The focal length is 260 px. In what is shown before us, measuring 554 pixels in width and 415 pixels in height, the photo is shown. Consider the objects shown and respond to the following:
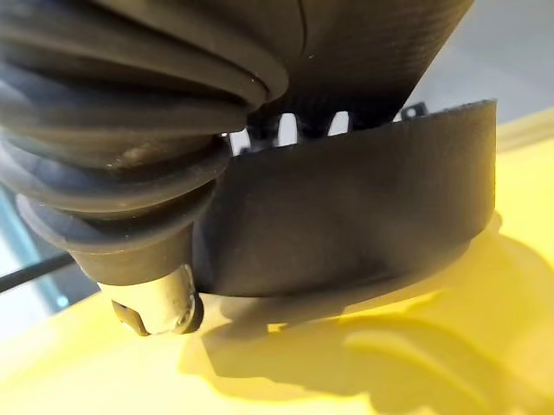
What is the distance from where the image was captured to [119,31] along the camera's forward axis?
0.122 ft

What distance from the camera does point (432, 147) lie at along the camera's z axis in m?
0.085

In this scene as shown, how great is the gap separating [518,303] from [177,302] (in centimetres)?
12.8

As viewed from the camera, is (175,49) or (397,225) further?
(397,225)

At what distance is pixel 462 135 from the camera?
0.088 metres

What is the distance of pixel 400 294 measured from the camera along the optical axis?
10.3 cm

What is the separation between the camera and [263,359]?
0.106m

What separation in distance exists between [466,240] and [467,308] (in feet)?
0.091

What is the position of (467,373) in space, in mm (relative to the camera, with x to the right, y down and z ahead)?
(66, 52, 86)

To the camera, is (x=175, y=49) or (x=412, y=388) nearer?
(x=175, y=49)

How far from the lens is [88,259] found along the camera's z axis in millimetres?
67

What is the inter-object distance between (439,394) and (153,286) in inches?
3.72

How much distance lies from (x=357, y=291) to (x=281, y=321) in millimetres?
34

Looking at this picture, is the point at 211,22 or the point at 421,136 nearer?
the point at 211,22

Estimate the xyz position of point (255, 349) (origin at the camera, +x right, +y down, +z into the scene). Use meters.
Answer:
(-0.006, 0.055, 0.108)

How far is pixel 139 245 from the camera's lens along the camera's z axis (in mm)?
60

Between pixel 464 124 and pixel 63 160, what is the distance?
0.368ft

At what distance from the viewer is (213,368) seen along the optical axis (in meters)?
0.116

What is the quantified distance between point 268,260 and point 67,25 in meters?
0.078

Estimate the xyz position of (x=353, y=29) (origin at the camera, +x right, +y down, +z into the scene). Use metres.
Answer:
(0.019, -0.043, 0.060)

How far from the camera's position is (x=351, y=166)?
3.30 inches
